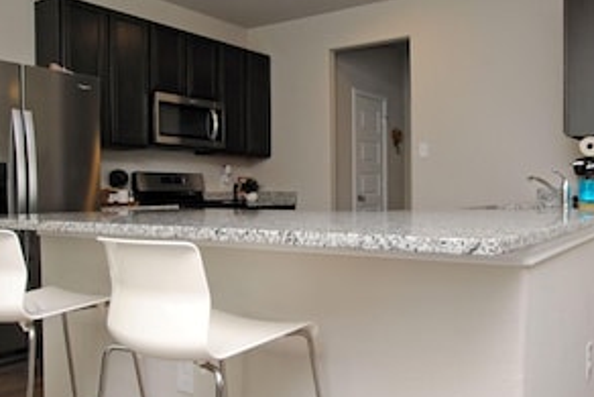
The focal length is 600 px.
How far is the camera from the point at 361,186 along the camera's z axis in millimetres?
6118

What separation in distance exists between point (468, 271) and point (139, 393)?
1.39 meters

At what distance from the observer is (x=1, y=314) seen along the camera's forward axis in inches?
77.1

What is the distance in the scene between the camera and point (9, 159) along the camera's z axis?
360 centimetres

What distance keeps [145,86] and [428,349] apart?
12.5 ft

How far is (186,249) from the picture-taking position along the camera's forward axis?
136cm

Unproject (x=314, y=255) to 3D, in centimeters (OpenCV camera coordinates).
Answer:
(6, 17, 175)

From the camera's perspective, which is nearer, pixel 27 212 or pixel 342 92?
pixel 27 212

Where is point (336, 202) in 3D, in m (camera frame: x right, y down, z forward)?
(0.40, 0.04, 5.78)

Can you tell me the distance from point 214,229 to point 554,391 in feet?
3.48

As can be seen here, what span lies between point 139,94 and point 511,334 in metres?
3.94

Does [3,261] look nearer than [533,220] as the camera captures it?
No

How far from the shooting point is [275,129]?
5959mm

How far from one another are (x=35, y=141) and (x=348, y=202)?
119 inches

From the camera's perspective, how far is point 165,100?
491 cm

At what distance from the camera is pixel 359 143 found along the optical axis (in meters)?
6.12

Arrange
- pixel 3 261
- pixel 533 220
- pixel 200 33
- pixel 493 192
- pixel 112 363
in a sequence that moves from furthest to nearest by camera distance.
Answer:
pixel 200 33, pixel 493 192, pixel 112 363, pixel 3 261, pixel 533 220

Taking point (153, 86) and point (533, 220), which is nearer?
point (533, 220)

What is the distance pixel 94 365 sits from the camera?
8.01ft

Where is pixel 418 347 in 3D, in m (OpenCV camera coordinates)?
(0.32, 0.39, 1.55)

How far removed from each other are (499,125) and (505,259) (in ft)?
11.6

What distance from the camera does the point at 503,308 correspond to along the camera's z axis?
140 centimetres

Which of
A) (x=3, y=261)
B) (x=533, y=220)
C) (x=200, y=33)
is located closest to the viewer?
(x=533, y=220)
